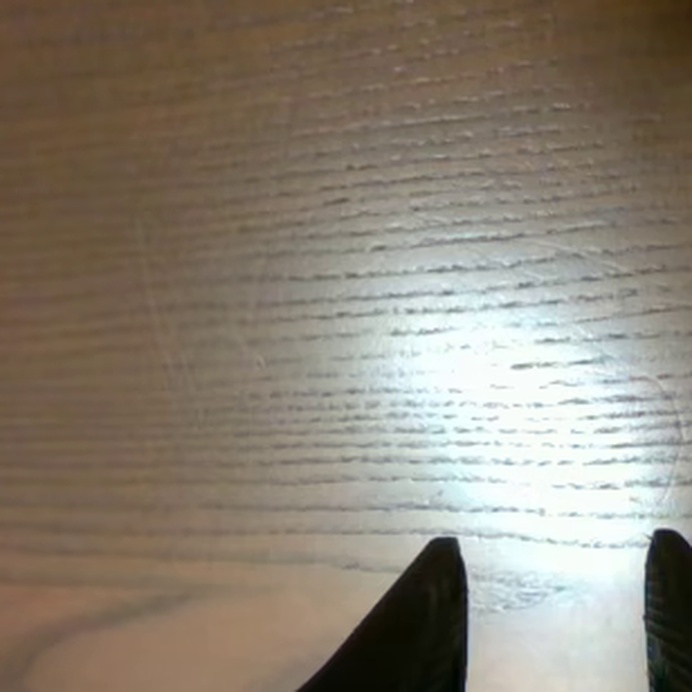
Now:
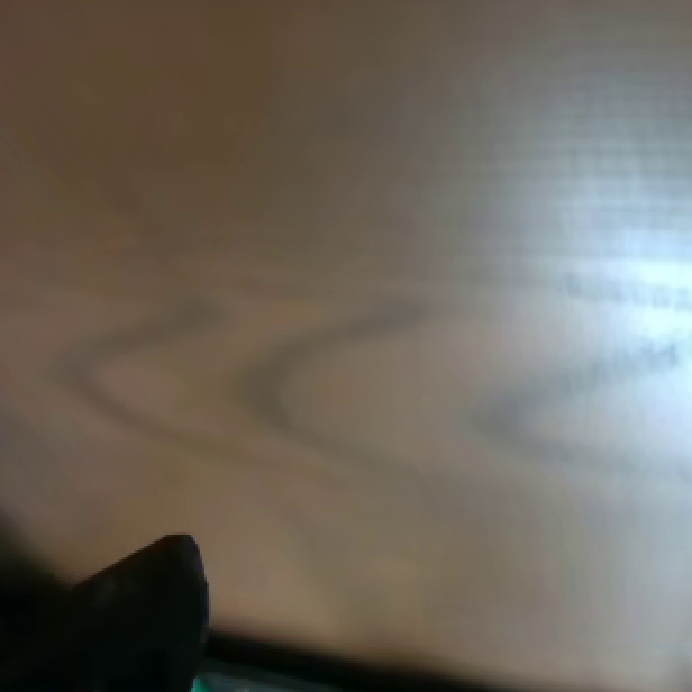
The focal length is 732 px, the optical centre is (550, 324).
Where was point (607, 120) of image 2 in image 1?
[368, 420]
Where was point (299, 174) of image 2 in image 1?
[41, 466]
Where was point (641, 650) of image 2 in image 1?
out of view
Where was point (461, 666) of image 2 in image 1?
out of view
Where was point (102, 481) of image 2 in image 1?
out of view
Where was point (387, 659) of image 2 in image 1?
out of view
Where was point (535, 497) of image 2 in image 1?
out of view
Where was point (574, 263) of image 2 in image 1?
[348, 544]
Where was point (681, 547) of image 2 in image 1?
out of view
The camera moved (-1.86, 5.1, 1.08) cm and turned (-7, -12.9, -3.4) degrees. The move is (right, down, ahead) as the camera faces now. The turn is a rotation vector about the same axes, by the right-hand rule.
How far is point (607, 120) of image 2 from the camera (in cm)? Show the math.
Match in image 1: (368, 420)
Lens distortion: small
Corrected for the turn = (368, 420) rotated by (7, 12.9, 3.4) degrees = (535, 322)
Disparity in y = 322 − 120 = 202 px
Pixels from centre = 322 − 324 = -2 px
Depth = (focal length × move down − pixels from centre × move ahead) / disparity = (732 × 5.1 − (-2) × 1.08) / 202 = (3733.2 − (-2.16)) / 202 = 3735.36 / 202 = 18.5 cm
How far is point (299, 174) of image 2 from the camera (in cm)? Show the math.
Match in image 1: (41, 466)
Lens distortion: too large to triangulate
Depth ≈ 21.9 cm
